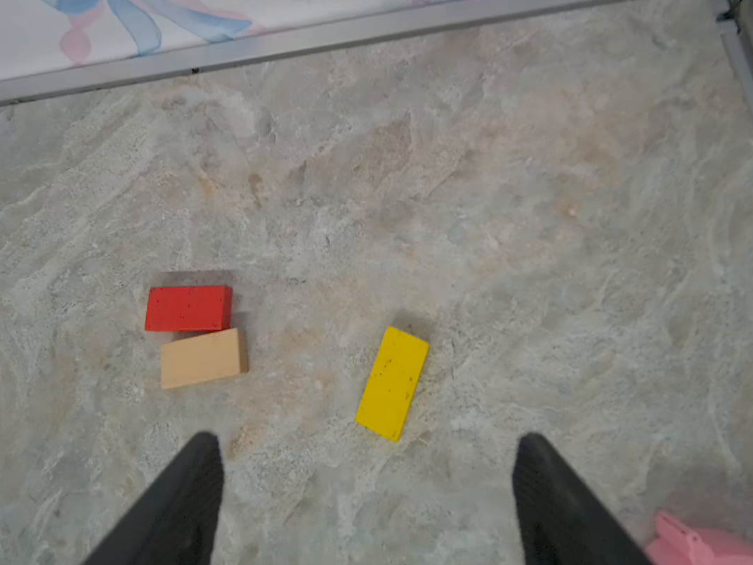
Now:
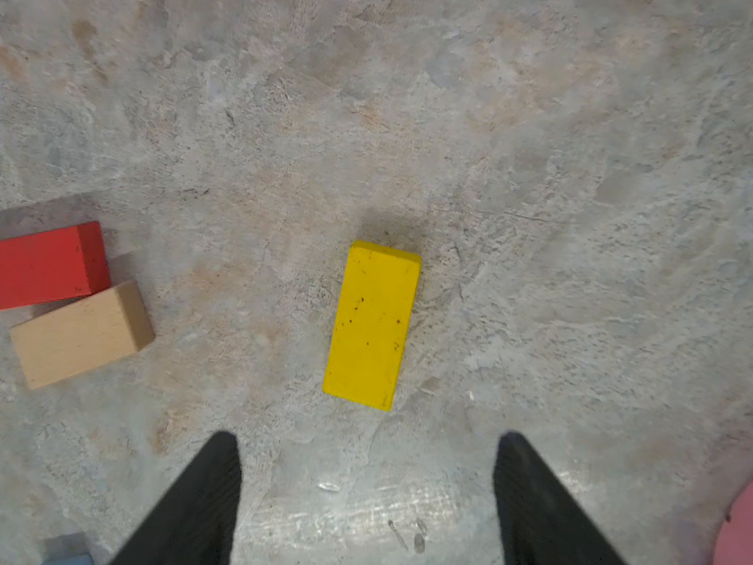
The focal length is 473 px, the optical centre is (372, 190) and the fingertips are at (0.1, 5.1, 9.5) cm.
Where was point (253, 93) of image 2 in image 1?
[344, 229]
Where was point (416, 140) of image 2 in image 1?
[435, 272]
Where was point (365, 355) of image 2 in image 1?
[386, 399]
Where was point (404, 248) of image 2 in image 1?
[420, 336]
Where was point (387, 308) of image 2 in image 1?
[404, 369]
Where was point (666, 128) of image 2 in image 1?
[583, 290]
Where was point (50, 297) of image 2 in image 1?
[193, 327]
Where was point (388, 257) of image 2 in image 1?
[410, 336]
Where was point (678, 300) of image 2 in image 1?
[591, 402]
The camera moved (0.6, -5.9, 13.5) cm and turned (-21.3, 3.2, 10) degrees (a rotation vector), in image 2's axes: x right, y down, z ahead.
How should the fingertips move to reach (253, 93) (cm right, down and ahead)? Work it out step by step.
Match in image 1: (344, 229)
Lens distortion: small
Corrected for the turn = (344, 229) rotated by (21.3, -3.2, -10) degrees = (307, 57)
Parallax in x = 307 - 253 = 54 px
Pixels from centre = 307 - 372 = -65 px
Depth = (focal length * move right - pixels from centre * move ahead) / parallax = (473 * 0.6 - (-65) * 13.5) / 54 = (283.8 - (-877.5)) / 54 = 1161.3 / 54 = 21.5 cm
Right of the camera ≈ -5.4 cm
Down from the camera ≈ -4.1 cm
From the fingertips = (right, down, depth) - fingertips = (-5.4, -4.1, 21.5) - (0.1, 5.1, 9.5) = (-5.5, -9.2, 12.0) cm
Would the fingertips close on that exact spot? no
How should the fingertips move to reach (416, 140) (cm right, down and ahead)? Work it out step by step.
Match in image 1: (435, 272)
Lens distortion: small, but non-square pixels can throw off triangulation
Depth by eye ≈ 20.4 cm
Right of the camera ≈ 1.9 cm
Down from the camera ≈ -2.0 cm
From the fingertips = (right, down, depth) - fingertips = (1.9, -2.0, 20.4) - (0.1, 5.1, 9.5) = (1.8, -7.1, 10.9) cm
Would the fingertips close on that exact spot? no
